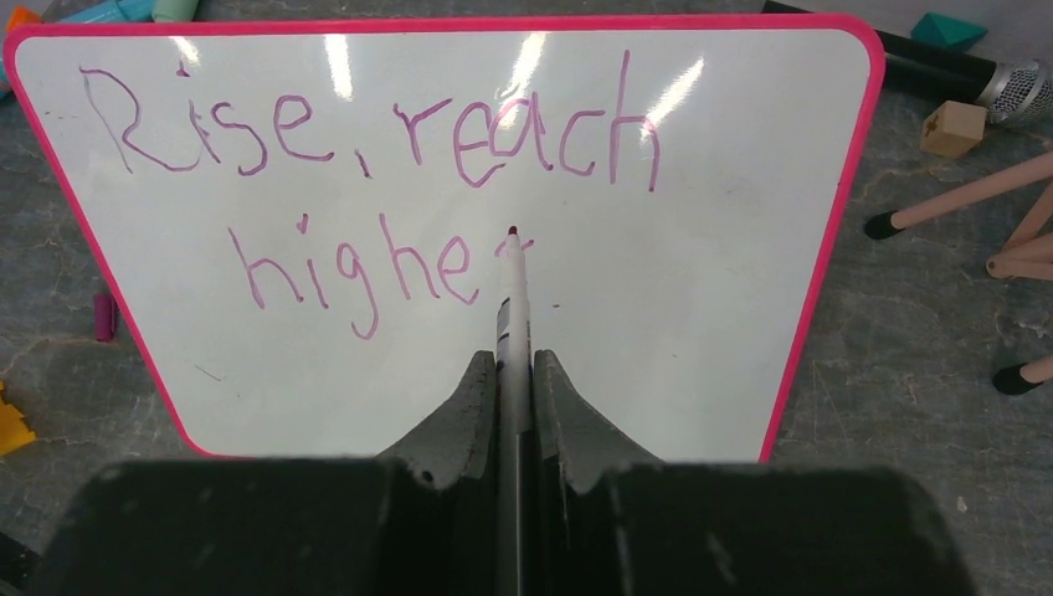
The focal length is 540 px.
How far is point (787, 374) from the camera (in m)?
0.309
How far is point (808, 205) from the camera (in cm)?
25.6
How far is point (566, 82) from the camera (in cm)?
24.2
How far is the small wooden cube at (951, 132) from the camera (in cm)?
41.2
